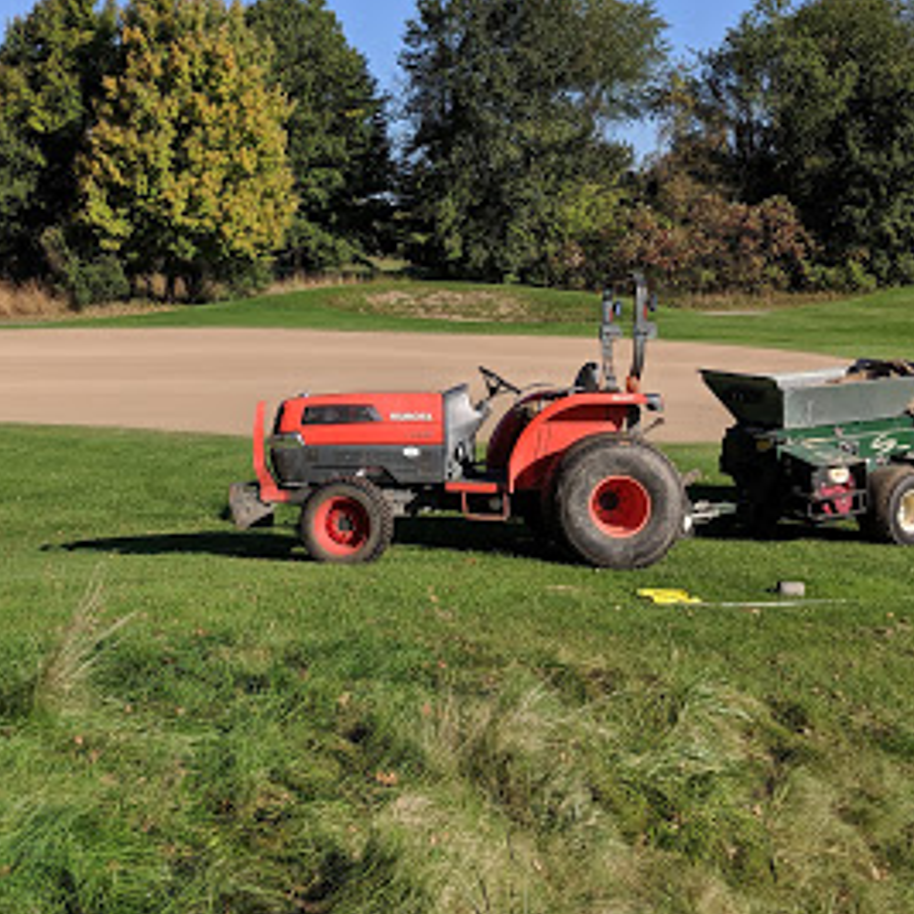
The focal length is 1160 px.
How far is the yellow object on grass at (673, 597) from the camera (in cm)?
674.2
